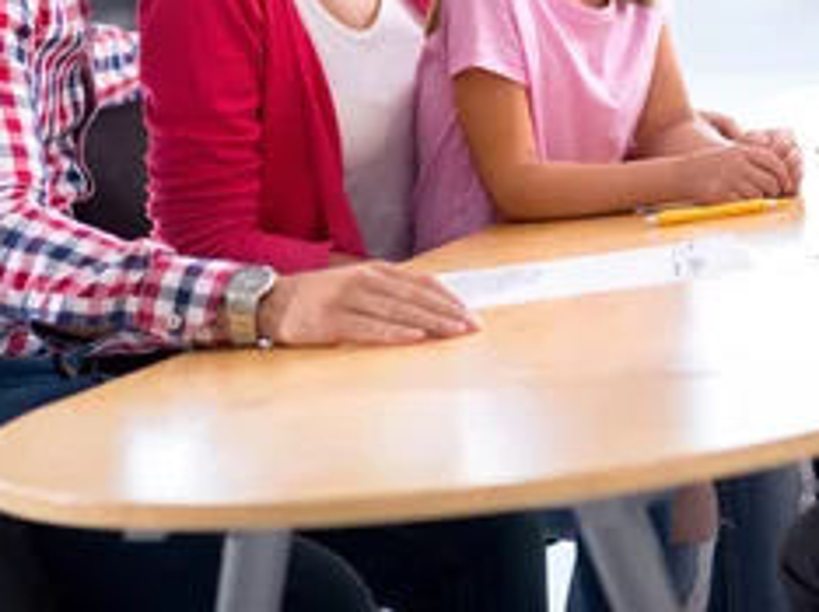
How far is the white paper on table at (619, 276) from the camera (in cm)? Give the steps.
Edge pixels: (453, 293), (753, 252)
True span across the line of sight ≈ 26.6 cm
Apparent span = √((753 - 453)² + (293 - 252)²) = 303 px
Focal length ≈ 3190 px
Depth = focal length · true span / apparent span = 3190 · 26.6 / 303 = 280.0 cm
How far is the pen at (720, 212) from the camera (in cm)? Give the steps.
Edge pixels: (648, 220), (790, 204)
True span across the line of sight ≈ 13.6 cm
Apparent span = √((790 - 648)² + (220 - 204)²) = 143 px
Depth = focal length · true span / apparent span = 3190 · 13.6 / 143 = 303.4 cm
